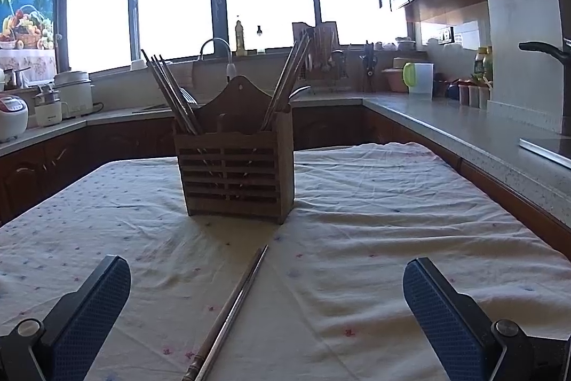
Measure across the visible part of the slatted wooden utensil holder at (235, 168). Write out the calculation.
Real size: about 18.8 cm
Opposite edges: (232, 80), (235, 216)
Size in the image = sqrt((235 - 232)^2 + (216 - 80)^2) = 136 px
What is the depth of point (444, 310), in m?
0.07
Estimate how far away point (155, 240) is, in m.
0.38
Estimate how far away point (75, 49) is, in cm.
220.4
